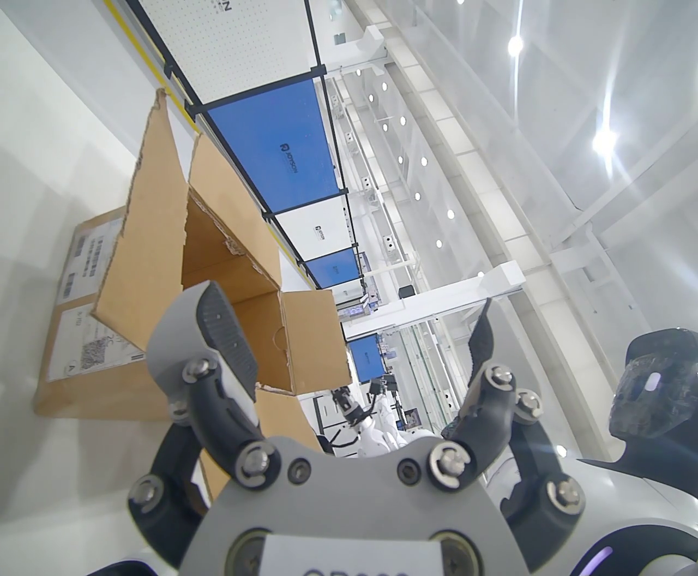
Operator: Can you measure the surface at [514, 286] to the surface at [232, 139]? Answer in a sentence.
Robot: A string stretched from the surface at [514, 286] to the surface at [232, 139] would measure 477.8 cm.
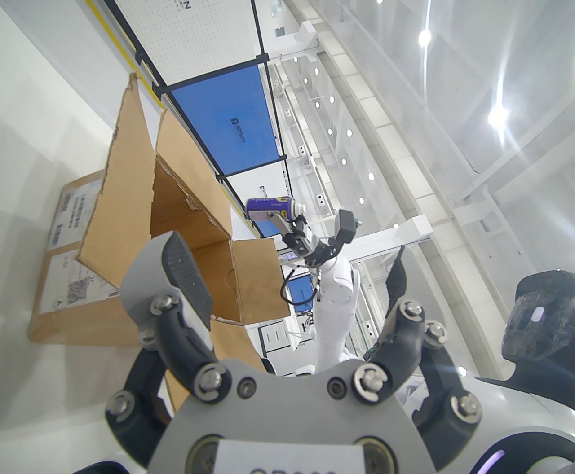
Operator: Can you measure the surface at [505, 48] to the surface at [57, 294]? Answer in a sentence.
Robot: A string stretched from the surface at [505, 48] to the surface at [57, 294] would measure 471.4 cm.
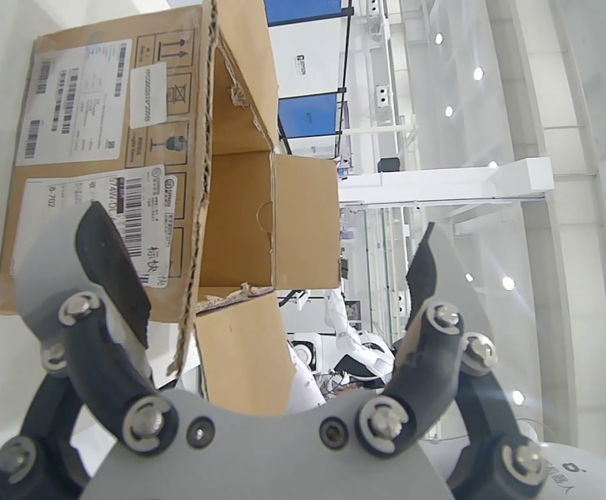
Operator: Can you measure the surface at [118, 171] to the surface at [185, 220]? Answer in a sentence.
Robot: A string stretched from the surface at [118, 171] to the surface at [185, 220] would measure 6.7 cm.
